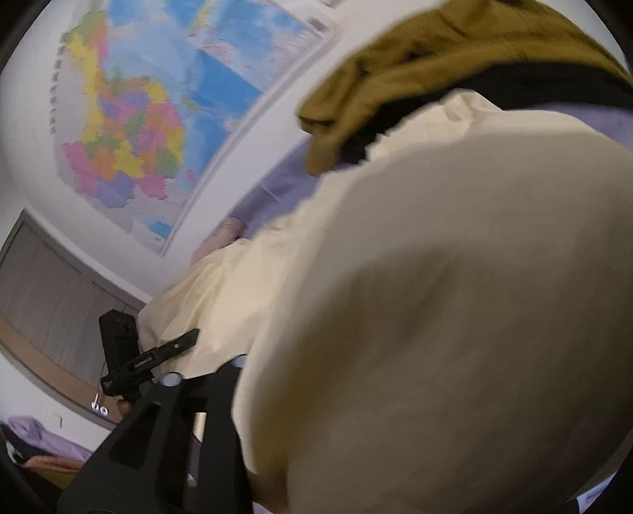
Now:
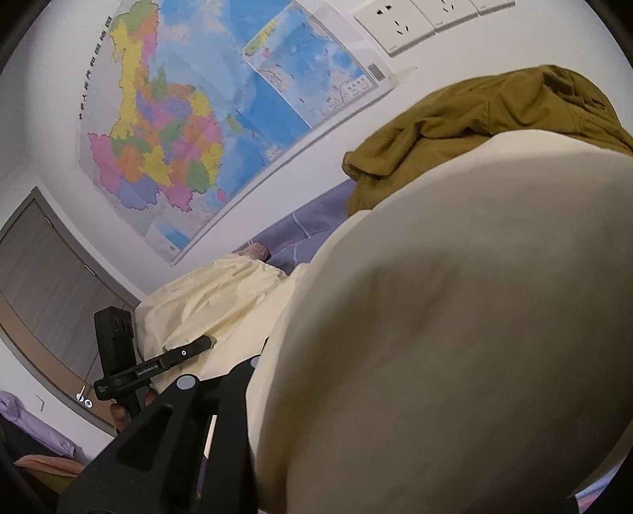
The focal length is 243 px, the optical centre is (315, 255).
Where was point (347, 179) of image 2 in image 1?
[304, 135]
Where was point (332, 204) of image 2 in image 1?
[296, 164]
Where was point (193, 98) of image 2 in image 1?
[149, 87]
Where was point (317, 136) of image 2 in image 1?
[269, 98]
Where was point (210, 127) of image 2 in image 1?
[169, 111]
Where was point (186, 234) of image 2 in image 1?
[167, 222]
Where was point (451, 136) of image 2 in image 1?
[393, 63]
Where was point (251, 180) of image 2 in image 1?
[216, 155]
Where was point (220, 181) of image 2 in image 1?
[187, 162]
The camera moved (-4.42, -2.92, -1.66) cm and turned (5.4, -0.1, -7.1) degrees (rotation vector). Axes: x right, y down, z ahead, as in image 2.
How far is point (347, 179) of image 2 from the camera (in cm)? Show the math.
In image 1: (304, 135)
Lens distortion: too large to triangulate
Depth by eye ≈ 38.1 cm
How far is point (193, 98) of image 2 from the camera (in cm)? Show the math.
In image 1: (149, 87)
Lens distortion: too large to triangulate
Depth by eye ≈ 33.4 cm
